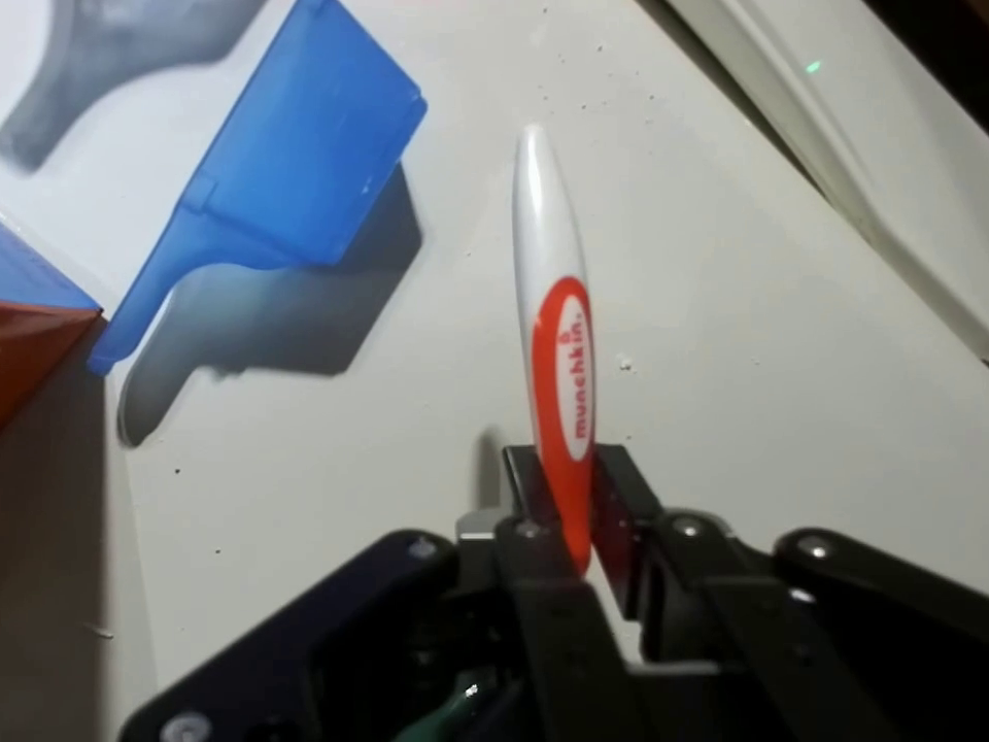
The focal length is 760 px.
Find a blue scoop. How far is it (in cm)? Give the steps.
Location: (302, 158)
Edge pixels: (193, 173), (338, 259)
Size in pixels = sqrt((338 - 193)^2 + (259 - 173)^2) = 169 px
Physical size ≈ 4.6 cm
Distance = focal length * physical size / size in pixels = 760 * 4.6 / 169 = 20.7 cm
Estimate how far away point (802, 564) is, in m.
0.101
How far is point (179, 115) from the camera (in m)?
0.255
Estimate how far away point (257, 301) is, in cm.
26.0
